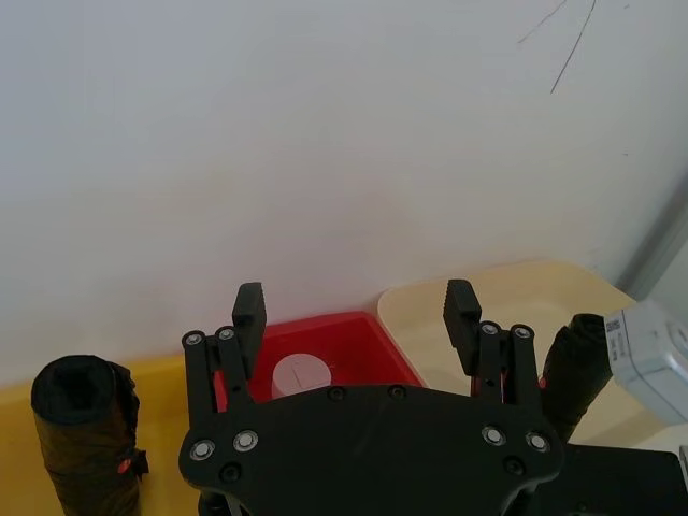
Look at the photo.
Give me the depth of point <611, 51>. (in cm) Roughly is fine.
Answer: ~47 cm.
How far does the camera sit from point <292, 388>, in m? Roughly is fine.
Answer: ~0.36 m.
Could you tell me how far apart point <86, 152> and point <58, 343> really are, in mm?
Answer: ~164 mm.
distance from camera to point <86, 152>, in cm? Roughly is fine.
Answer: ~26 cm.
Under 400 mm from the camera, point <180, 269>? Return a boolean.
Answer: True
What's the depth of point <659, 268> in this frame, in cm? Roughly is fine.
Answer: ~84 cm.
